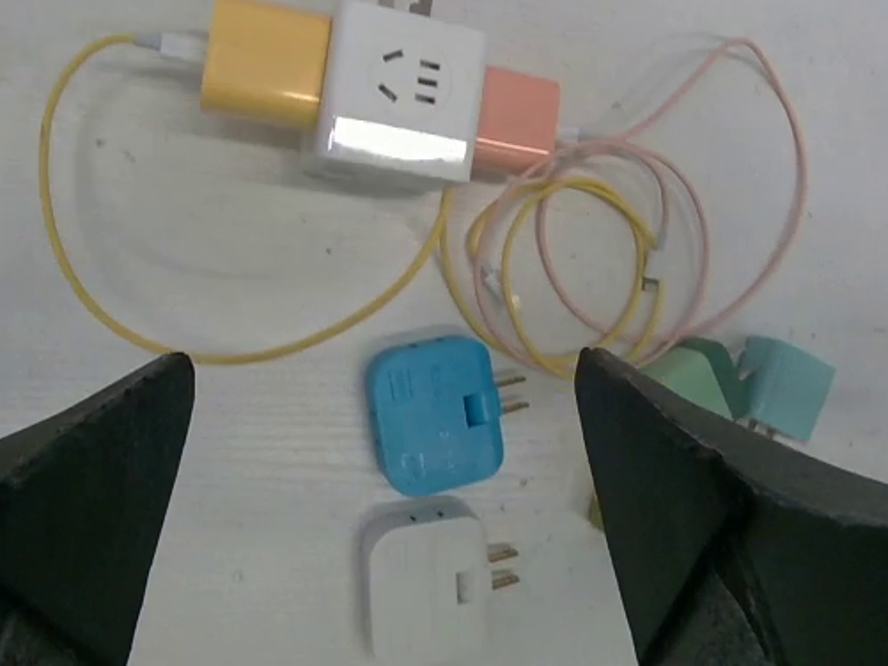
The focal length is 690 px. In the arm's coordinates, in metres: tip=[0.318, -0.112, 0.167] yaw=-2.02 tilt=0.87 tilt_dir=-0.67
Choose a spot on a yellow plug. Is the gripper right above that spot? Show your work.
Yellow plug: pixel (264, 62)
Going straight down, the gripper lands at: (312, 302)
Gap right in the picture ~ -0.022 m
Gap up in the picture ~ 0.089 m
Picture right, in the arm's axes = (cos(yaw), sin(yaw)) = (cos(-2.02), sin(-2.02)) = (-0.434, -0.901)
Picture up, in the arm's axes = (-sin(yaw), cos(yaw)) = (0.901, -0.434)
Move = gap right * picture right + gap up * picture up = -0.022 * (-0.434, -0.901) + 0.089 * (0.901, -0.434) = (0.090, -0.019) m
Target = tip + move = (0.318, -0.112) + (0.090, -0.019) = (0.408, -0.131) m
Length of the move = sqrt(0.090**2 + (-0.019)**2) = 0.092 m
Lined up (within 0.02 m)? 0.092 >= 0.02, so no
